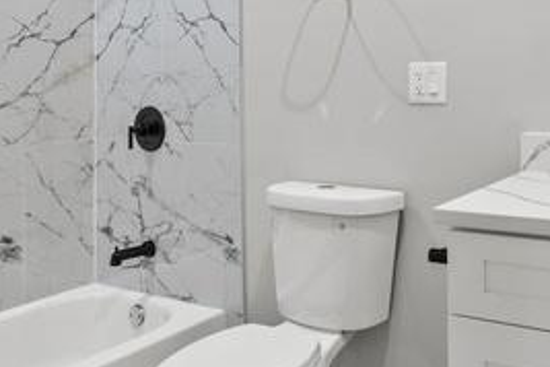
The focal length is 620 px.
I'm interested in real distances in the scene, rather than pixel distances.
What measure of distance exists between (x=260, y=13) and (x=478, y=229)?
1242 mm

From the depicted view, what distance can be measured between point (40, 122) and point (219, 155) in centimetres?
71

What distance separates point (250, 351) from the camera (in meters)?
1.63

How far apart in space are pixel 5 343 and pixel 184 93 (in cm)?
97

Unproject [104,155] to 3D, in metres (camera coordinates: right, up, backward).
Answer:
(-0.63, 0.12, -2.63)

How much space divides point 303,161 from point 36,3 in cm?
118

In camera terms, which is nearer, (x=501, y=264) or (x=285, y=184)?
(x=501, y=264)

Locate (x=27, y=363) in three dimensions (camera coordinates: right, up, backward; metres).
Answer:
(-0.77, -0.57, -2.40)

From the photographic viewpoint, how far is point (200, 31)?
2.24 meters

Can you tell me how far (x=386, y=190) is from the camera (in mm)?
1842

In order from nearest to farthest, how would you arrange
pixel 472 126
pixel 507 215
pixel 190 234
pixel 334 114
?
pixel 507 215, pixel 472 126, pixel 334 114, pixel 190 234

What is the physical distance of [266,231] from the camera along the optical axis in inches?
86.1

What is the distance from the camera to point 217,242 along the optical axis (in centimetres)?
230

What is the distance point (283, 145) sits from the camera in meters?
2.09

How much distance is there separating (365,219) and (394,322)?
1.16 ft

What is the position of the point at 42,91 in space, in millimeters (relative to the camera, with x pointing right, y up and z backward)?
(-820, 352, -2499)

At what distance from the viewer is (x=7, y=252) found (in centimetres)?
247

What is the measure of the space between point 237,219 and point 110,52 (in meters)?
0.87

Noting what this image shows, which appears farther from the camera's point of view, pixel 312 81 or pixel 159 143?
pixel 159 143

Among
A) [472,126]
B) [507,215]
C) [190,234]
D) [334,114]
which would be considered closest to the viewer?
[507,215]

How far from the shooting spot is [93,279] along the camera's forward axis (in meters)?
2.73

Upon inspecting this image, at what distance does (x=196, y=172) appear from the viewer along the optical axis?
7.63 ft

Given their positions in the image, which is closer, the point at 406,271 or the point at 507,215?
the point at 507,215
